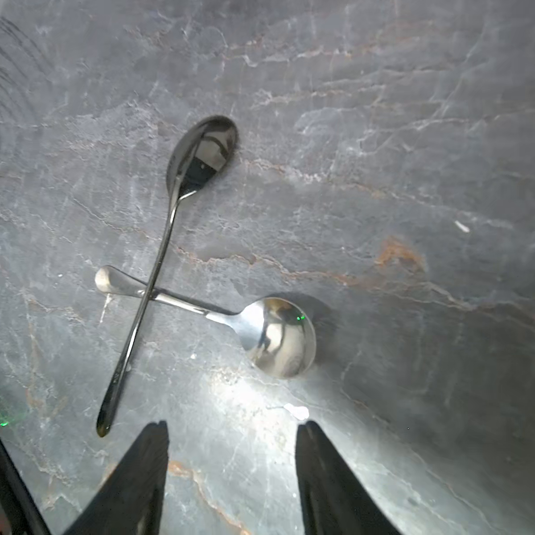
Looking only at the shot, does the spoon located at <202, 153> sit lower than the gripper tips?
No.
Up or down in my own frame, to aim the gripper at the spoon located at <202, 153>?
Up.
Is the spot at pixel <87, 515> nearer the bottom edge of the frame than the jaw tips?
Yes.
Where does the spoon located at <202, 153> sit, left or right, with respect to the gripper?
Left.
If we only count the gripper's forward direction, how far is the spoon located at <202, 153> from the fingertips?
12.4 cm.
